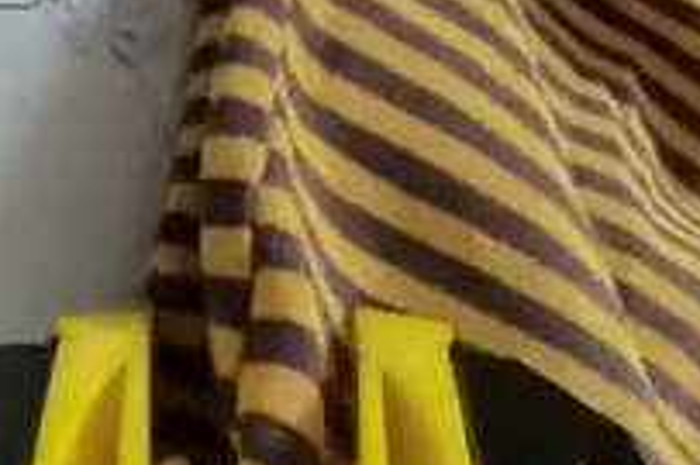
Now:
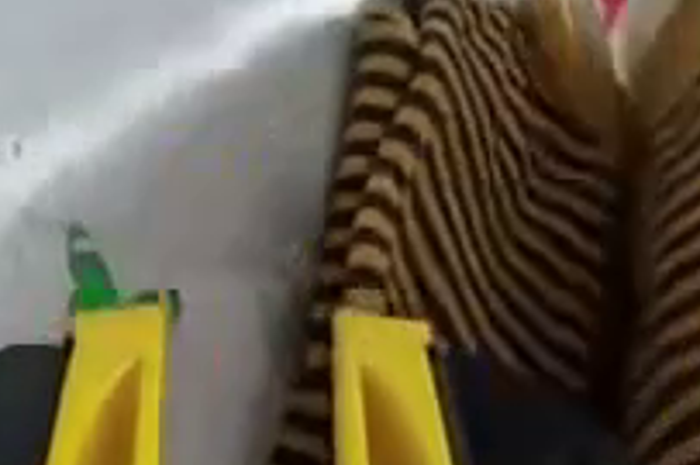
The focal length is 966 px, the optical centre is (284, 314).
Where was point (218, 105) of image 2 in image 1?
out of view
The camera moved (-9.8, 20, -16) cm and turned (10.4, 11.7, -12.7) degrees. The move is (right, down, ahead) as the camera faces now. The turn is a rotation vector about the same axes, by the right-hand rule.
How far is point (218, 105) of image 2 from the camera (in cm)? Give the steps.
In image 1: out of view, so can't triangulate
Estimated depth ≈ 26.9 cm
